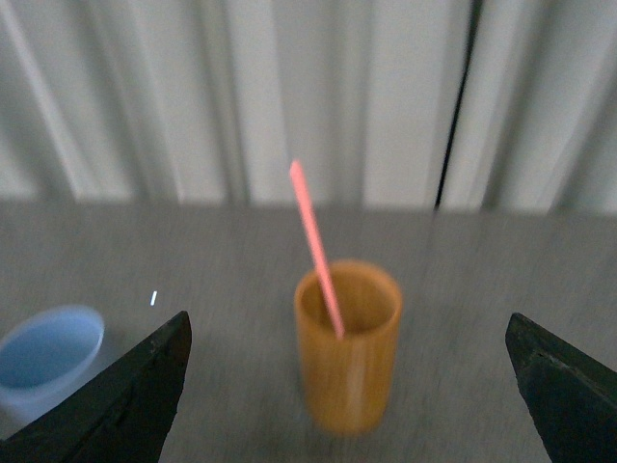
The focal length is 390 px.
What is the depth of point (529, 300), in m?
0.442
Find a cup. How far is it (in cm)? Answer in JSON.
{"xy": [345, 371], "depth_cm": 28.8}
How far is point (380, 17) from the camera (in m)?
0.479
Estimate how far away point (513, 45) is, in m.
0.481
